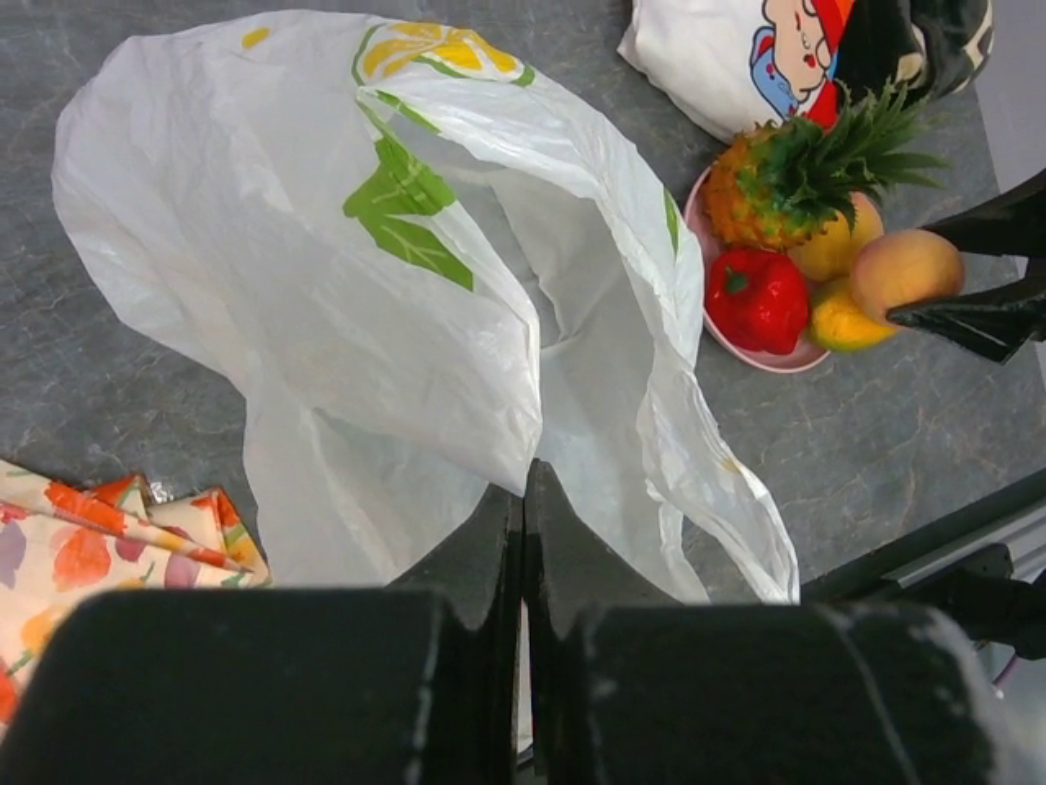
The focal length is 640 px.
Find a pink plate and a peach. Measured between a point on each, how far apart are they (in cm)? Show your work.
Pink plate: pixel (808, 352), depth ≈ 56.5 cm
Peach: pixel (912, 265), depth ≈ 45.2 cm
Difference across the image ≈ 6.1 cm
Depth difference = 56.5 − 45.2 = 11.3 cm
Straight-line distance = √(difference across the image² + depth difference²) = √(6.1² + 11.3²) = 12.8 cm
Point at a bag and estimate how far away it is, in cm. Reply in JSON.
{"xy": [442, 278], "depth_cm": 14.1}
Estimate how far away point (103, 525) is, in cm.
33.7
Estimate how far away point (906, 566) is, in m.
0.640
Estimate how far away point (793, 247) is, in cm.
53.9
